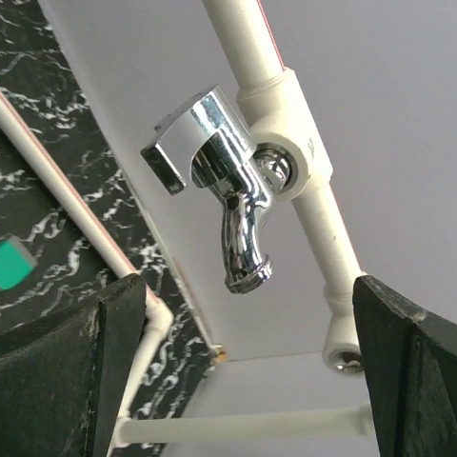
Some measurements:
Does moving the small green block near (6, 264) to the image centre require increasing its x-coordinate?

yes

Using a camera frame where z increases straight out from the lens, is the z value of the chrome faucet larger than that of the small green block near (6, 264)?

no

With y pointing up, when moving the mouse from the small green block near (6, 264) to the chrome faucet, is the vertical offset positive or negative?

positive

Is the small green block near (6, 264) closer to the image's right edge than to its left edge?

no

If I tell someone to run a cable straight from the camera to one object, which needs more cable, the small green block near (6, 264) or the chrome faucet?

the small green block

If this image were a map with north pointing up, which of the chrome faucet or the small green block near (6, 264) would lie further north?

the chrome faucet

